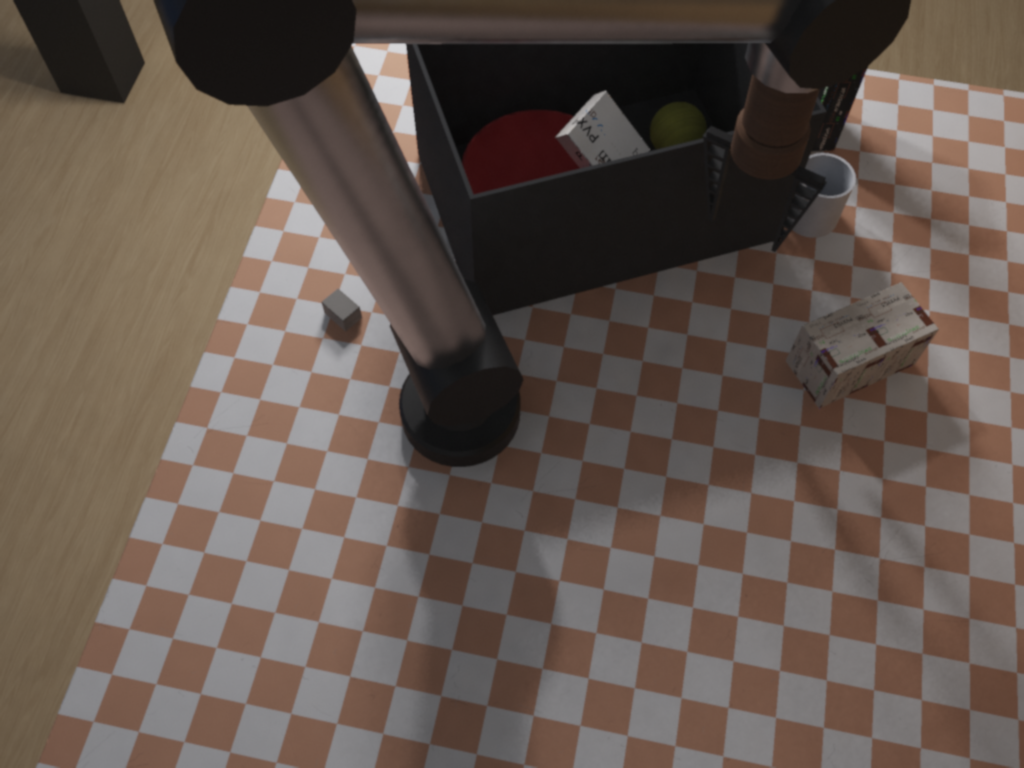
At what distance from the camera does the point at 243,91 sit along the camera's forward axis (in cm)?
58.4

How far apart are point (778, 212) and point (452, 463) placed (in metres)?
0.48

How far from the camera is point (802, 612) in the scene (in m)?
1.04

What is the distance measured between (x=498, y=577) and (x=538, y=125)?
1.859 ft

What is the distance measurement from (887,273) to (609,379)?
0.37 meters

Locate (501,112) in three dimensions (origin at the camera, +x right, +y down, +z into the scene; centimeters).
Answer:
(-1.3, -33.8, 130.3)

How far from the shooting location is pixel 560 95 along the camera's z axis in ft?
4.29

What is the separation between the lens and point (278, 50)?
570 mm

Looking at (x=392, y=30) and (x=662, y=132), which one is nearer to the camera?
(x=392, y=30)

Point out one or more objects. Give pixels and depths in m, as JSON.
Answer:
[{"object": "box", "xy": [860, 344], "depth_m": 1.105}]

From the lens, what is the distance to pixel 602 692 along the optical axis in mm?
1007

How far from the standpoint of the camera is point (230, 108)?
230.3 centimetres

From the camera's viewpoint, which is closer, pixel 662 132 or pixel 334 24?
pixel 334 24

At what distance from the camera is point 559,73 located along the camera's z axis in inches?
50.20

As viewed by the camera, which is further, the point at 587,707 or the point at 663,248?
the point at 663,248

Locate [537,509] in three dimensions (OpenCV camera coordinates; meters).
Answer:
(0.027, 0.131, 1.097)

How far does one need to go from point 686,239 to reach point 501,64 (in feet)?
0.99

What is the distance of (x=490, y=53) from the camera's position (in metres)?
1.21
